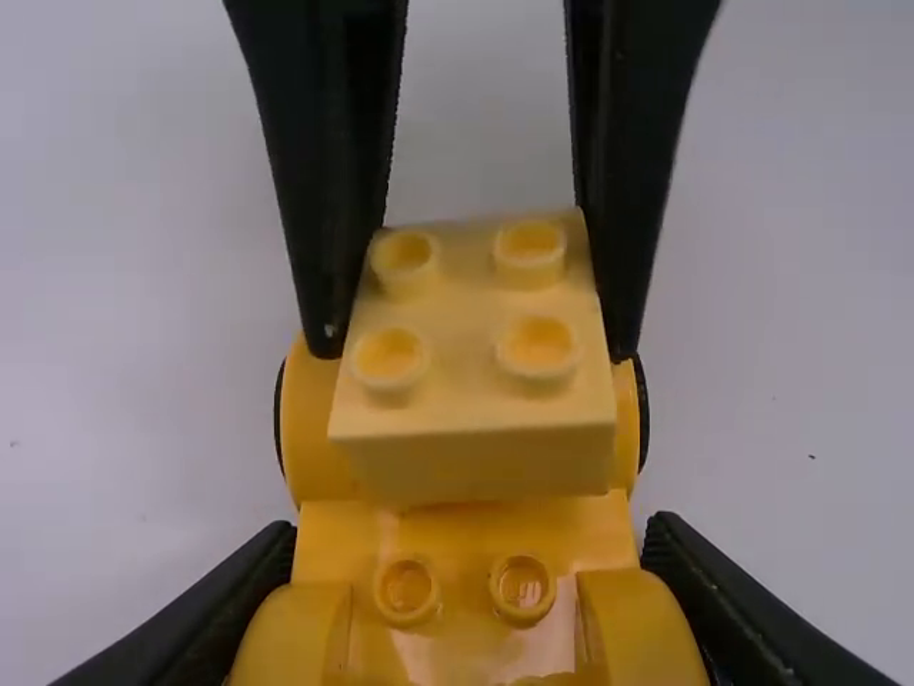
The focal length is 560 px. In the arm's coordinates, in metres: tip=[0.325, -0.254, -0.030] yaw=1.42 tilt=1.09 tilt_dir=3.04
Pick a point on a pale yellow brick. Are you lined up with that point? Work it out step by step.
Pale yellow brick: at (479, 350)
Going straight down, the gripper lands at: (472, 550)
Error right in the image: about 0.005 m
Error up in the image: about 0.011 m
Image right, in the arm's axes = (cos(yaw), sin(yaw)) = (cos(1.42), sin(1.42)) = (0.150, 0.989)
Image up, in the arm's axes = (-sin(yaw), cos(yaw)) = (-0.989, 0.150)
Move = error right * image right + error up * image up = 0.005 * (0.150, 0.989) + 0.011 * (-0.989, 0.150) = (-0.010, 0.007) m
Target = tip + move = (0.325, -0.254) + (-0.010, 0.007) = (0.315, -0.247) m
Length of the move = sqrt((-0.010)^2 + 0.007^2) = 0.012 m
Lined up (within 0.02 m)? 0.012 < 0.02, so yes
